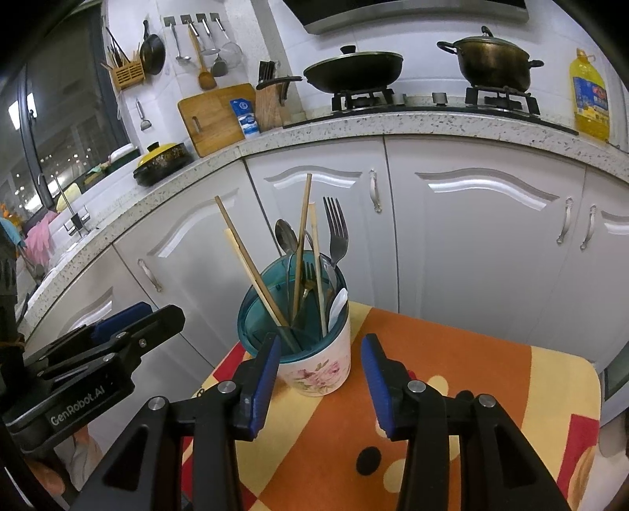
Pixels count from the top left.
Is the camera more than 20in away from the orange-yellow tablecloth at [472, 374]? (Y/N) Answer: N
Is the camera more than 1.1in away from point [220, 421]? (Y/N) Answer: Y
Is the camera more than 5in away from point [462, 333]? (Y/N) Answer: Y
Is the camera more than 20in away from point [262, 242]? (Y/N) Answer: Y
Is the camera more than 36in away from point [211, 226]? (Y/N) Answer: N
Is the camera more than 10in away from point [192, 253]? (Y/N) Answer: Y
